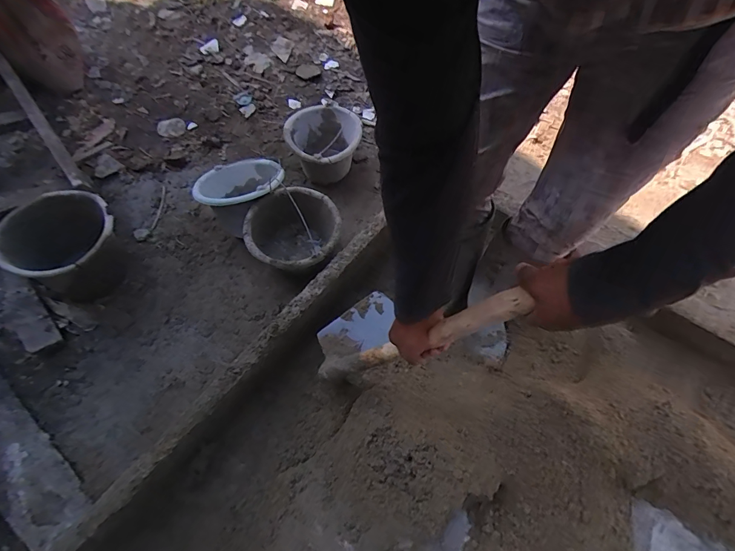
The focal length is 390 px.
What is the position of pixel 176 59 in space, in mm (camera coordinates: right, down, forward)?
(-829, -937, 1704)

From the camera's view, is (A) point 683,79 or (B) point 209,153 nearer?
(A) point 683,79

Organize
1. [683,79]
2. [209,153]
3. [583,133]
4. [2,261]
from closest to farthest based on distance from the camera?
[683,79] → [583,133] → [2,261] → [209,153]

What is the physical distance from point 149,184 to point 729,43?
1.478m

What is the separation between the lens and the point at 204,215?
4.182 ft

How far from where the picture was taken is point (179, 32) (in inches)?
72.81

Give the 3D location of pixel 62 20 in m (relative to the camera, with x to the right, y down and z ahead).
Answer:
(-1.379, -1.152, 1.772)

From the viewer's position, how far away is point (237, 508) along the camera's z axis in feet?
2.976

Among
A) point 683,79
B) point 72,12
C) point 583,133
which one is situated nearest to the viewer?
point 683,79

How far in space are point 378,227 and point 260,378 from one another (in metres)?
0.492

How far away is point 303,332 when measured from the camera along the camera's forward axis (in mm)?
1006

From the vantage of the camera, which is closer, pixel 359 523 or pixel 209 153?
pixel 359 523

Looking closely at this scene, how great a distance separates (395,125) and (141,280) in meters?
1.043

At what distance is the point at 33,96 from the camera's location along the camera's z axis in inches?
56.54

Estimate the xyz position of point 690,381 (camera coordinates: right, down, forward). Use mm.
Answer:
(816, 267, 992)

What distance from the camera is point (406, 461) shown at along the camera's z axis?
2.326 ft

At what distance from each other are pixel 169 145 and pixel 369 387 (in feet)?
3.829

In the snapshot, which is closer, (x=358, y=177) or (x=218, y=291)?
(x=218, y=291)

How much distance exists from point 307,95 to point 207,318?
99.4cm

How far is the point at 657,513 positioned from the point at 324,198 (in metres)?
0.996

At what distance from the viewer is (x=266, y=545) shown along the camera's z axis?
2.582 feet

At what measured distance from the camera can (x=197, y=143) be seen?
1463 millimetres

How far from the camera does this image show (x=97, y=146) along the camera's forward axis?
1.442 m
